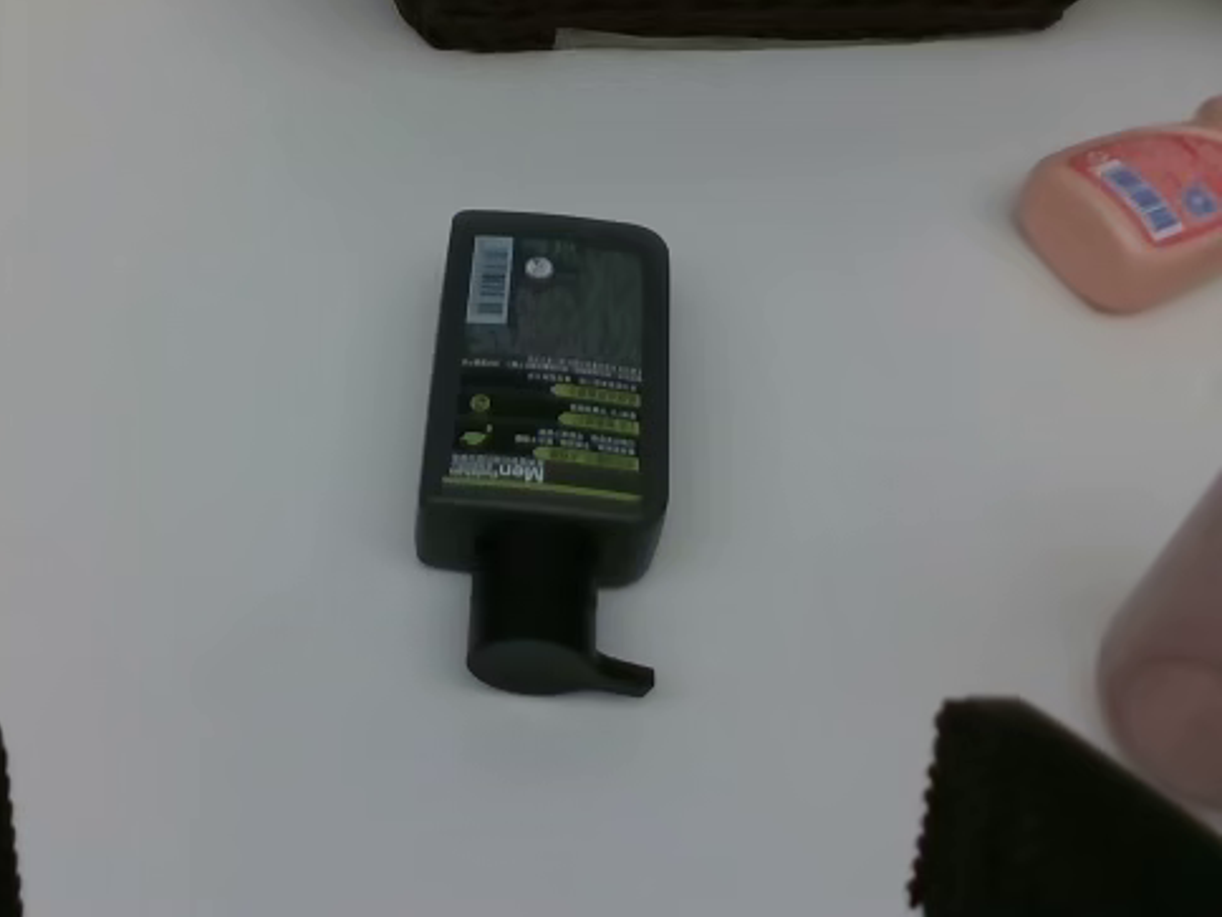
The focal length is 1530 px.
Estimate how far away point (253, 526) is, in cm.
41.7
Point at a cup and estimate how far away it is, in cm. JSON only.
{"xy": [1170, 640], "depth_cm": 36.0}
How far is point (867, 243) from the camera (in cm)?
48.4
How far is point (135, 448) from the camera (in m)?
0.430
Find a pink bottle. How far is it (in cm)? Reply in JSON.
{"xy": [1129, 213], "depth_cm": 44.6}
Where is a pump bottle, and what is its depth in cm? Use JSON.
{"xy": [546, 395], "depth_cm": 40.4}
